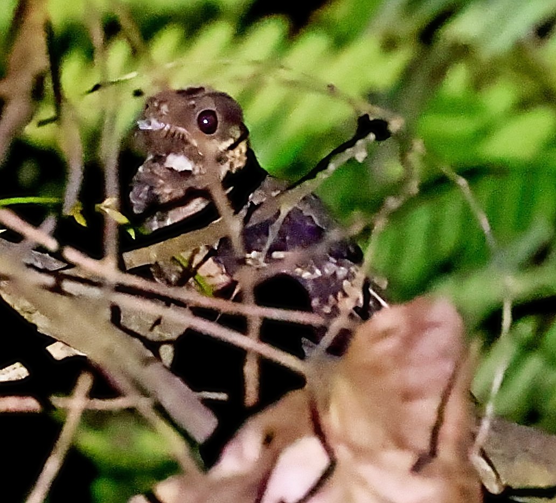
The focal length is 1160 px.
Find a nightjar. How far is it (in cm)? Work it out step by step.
Location: (263, 237)
Edge pixels: (183, 90), (291, 387)
Size in pixels = √((291 − 183)² + (387 − 90)²) = 316 px
Actual size ≈ 13.5 cm
Distance from the camera = focal length × actual size ÷ size in pixels = 1160 × 13.5 ÷ 316 = 49.6 cm
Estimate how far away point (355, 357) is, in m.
0.337
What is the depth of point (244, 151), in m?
0.530
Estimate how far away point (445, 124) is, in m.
0.499
